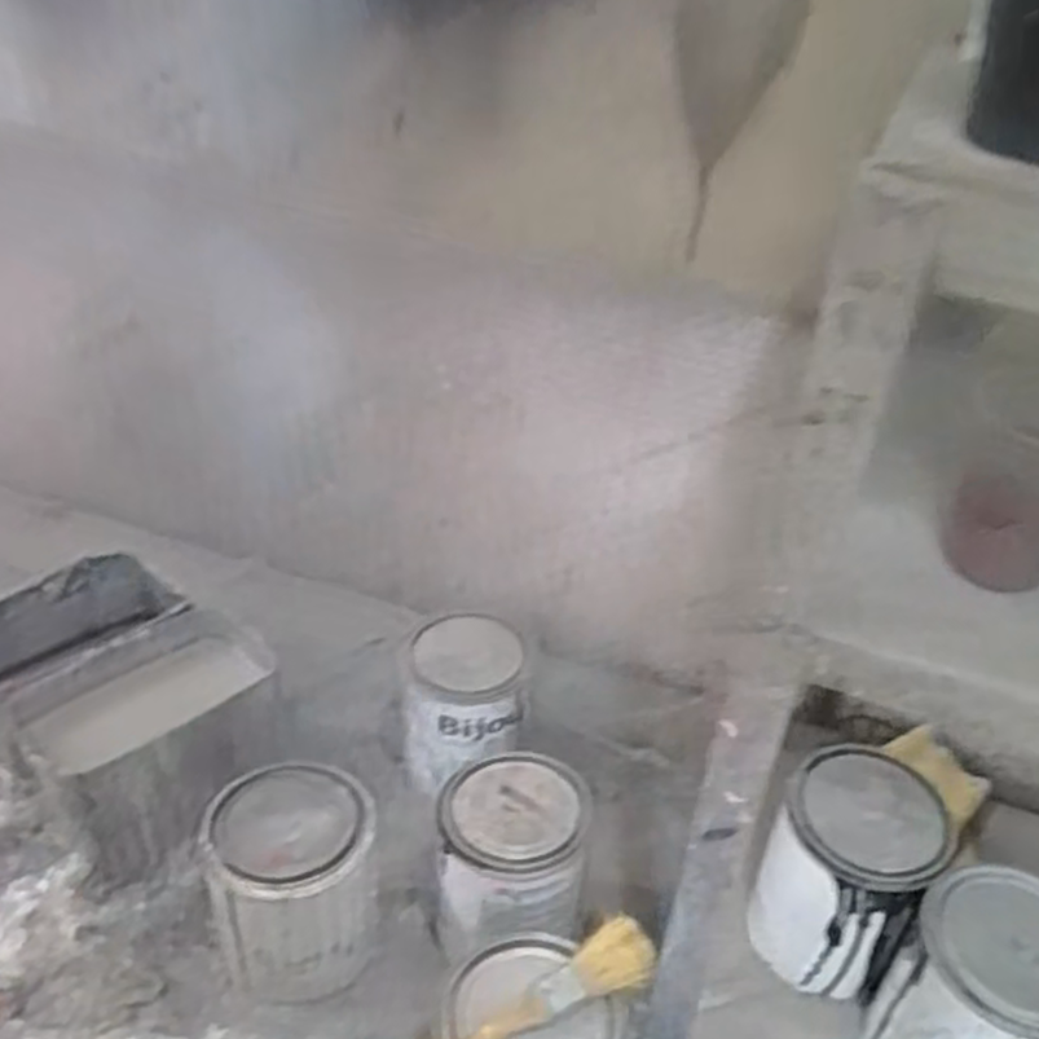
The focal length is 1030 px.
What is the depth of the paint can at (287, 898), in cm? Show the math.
Edge pixels: (287, 761), (287, 1004)
Actual span ≈ 16.8 cm
Span in pixels = 1004 - 761 = 243 px
Distance = focal length × actual span / span in pixels = 1030 × 16.8 / 243 = 71.2 cm
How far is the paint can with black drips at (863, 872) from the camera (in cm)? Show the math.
Edge pixels: (906, 765), (773, 973)
Actual span ≈ 16.2 cm
Span in pixels = √((906 - 773)² + (973 - 765)²) = 247 px
Distance = focal length × actual span / span in pixels = 1030 × 16.2 / 247 = 67.6 cm
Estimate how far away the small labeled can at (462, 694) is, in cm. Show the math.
Edge pixels: (436, 617), (436, 794)
Actual span ≈ 14.6 cm
Span in pixels = 794 - 617 = 177 px
Distance = focal length × actual span / span in pixels = 1030 × 14.6 / 177 = 85.0 cm
